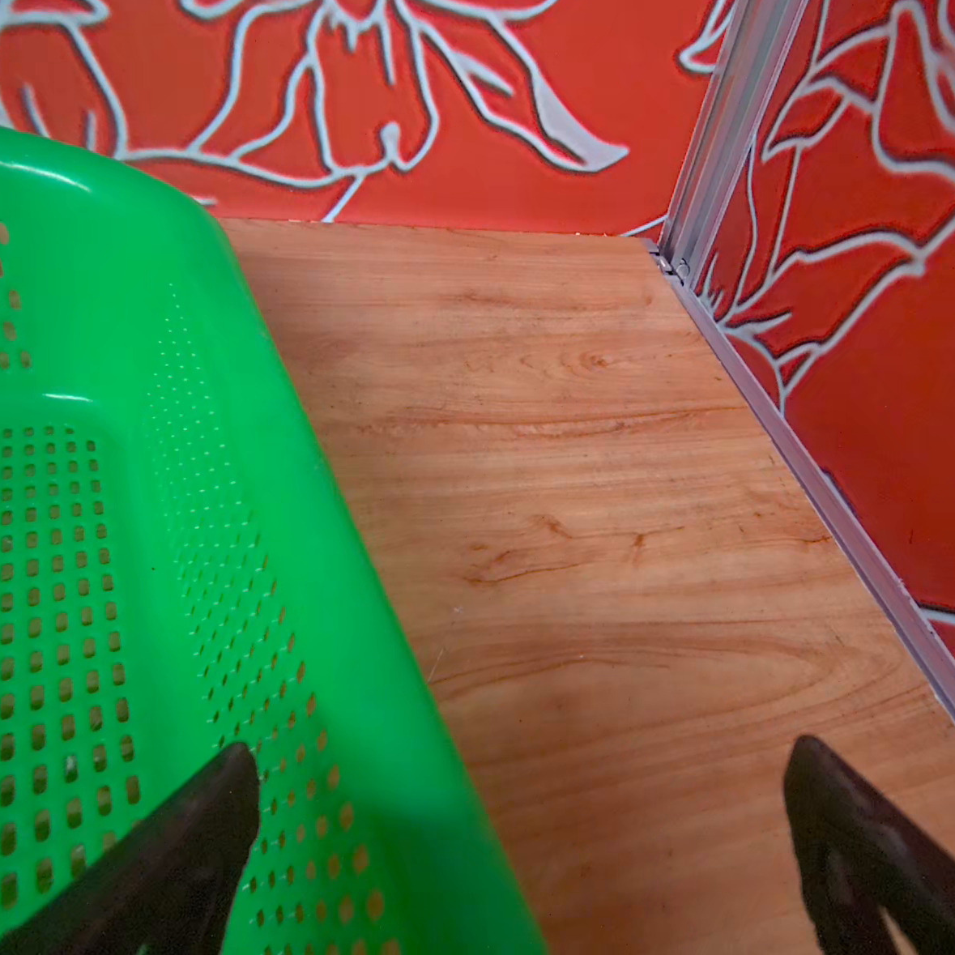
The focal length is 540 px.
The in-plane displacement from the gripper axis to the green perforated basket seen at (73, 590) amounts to 16.1 cm to the left and 3.7 cm down.
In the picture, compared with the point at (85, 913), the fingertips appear higher.
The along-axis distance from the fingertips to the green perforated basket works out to 8.9 cm.
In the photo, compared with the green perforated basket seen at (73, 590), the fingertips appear lower.
